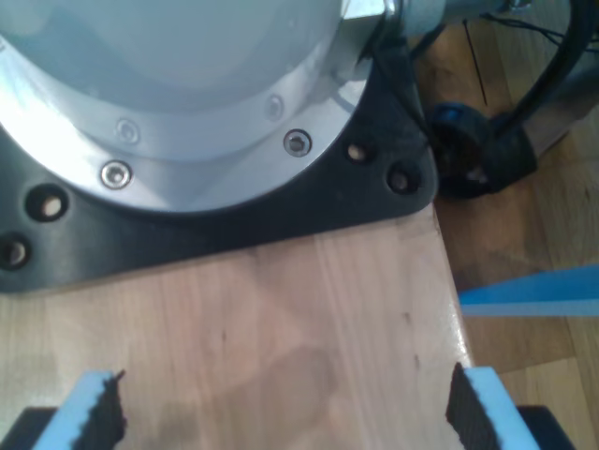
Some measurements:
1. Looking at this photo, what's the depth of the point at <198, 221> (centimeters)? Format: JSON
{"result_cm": 16.4}
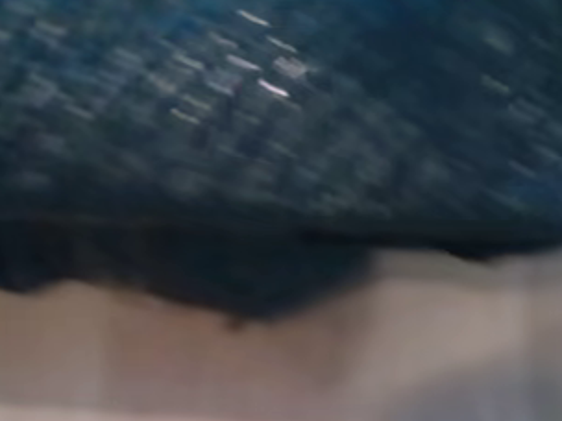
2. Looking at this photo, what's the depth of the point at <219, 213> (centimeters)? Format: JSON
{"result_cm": 24.6}
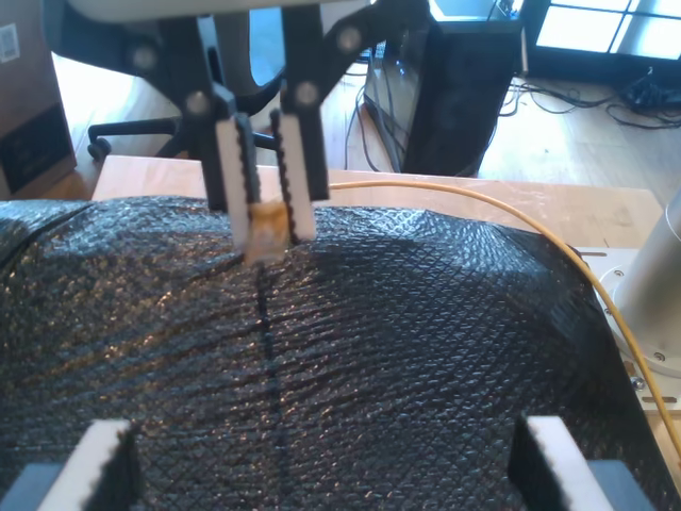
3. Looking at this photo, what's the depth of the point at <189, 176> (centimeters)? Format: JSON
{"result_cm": 65.4}
